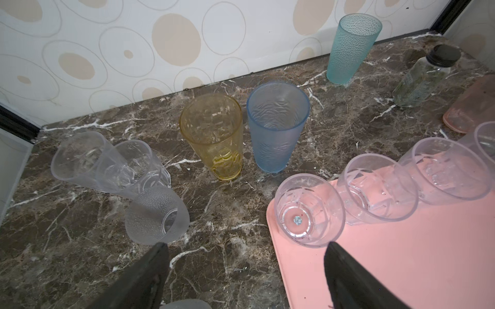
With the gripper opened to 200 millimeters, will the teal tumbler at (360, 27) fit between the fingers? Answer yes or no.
Yes
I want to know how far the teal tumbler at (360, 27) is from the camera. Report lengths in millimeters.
About 369 millimeters from the camera.
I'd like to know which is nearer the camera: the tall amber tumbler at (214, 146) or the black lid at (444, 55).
Closer: the tall amber tumbler
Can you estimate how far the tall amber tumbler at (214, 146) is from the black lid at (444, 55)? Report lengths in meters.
~0.419 meters
